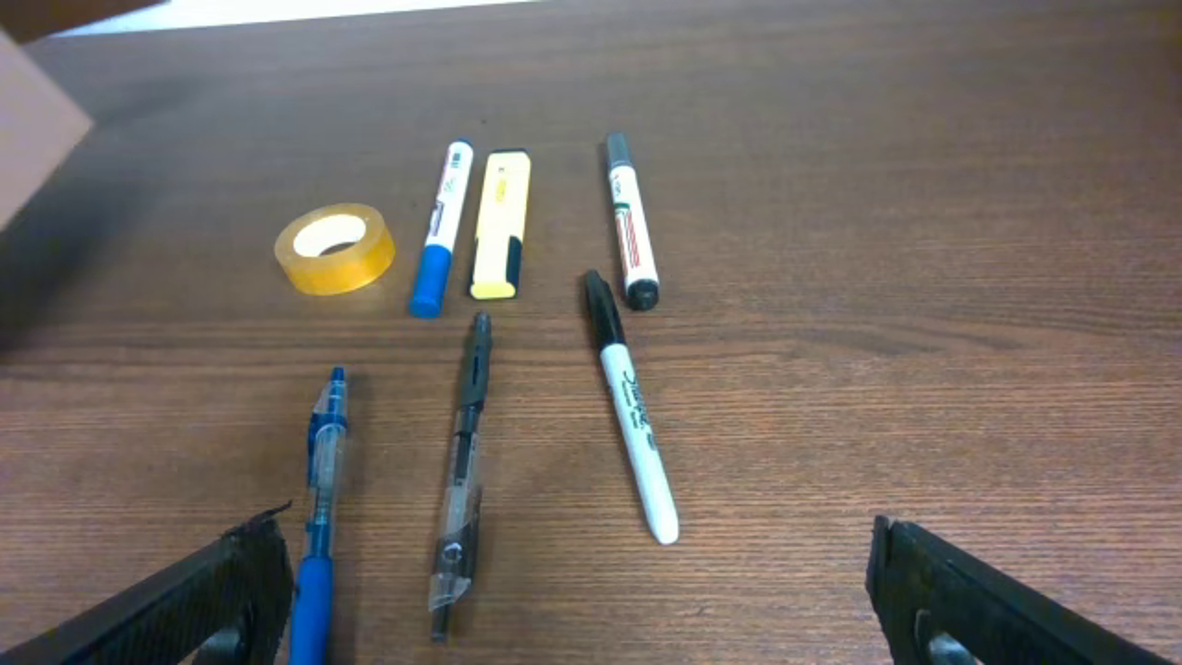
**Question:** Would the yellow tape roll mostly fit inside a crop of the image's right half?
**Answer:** No.

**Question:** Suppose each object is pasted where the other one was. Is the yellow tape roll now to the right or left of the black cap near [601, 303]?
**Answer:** Right.

